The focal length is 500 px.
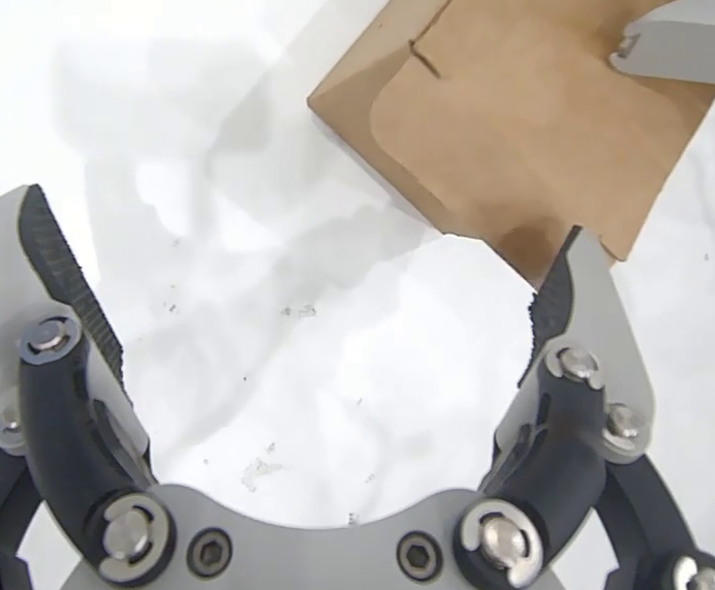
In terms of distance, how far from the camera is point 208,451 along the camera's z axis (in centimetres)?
18.9

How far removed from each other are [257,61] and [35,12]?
2.92 inches

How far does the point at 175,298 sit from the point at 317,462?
0.09 meters

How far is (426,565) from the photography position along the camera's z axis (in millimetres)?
66

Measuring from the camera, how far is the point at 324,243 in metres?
0.19

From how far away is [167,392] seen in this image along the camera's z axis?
0.585 feet

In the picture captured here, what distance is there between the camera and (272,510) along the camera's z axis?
0.20m

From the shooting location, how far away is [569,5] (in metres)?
0.12

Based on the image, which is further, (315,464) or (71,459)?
(315,464)

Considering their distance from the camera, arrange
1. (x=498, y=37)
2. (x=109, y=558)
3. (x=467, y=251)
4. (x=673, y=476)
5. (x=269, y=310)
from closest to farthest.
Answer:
(x=109, y=558) → (x=498, y=37) → (x=269, y=310) → (x=467, y=251) → (x=673, y=476)

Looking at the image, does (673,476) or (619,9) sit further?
(673,476)

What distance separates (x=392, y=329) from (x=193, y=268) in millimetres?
83

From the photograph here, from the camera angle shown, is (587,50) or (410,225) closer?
(587,50)

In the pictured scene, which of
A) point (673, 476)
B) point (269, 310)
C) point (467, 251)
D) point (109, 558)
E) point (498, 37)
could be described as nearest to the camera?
point (109, 558)

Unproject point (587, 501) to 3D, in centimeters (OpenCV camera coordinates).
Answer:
(3.3, 3.0, 7.9)

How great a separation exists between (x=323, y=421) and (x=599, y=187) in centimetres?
13.1

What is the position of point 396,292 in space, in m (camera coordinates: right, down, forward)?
(0.016, -0.001, 0.205)

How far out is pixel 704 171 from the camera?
0.859 feet

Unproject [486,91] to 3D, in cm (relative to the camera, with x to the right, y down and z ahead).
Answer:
(3.1, -4.8, 11.4)

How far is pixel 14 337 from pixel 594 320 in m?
0.10

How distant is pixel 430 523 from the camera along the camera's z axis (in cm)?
6.6

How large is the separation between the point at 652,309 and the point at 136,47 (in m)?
0.27

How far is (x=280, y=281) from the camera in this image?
186 millimetres
